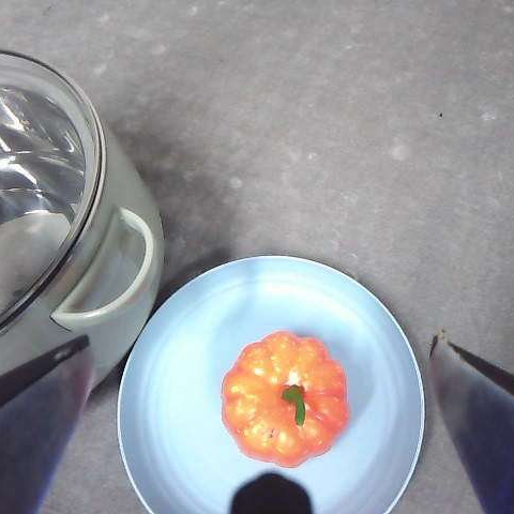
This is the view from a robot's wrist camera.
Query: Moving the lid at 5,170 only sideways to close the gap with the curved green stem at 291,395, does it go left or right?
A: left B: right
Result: B
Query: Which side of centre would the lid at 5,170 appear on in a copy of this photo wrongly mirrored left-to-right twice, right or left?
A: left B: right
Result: A
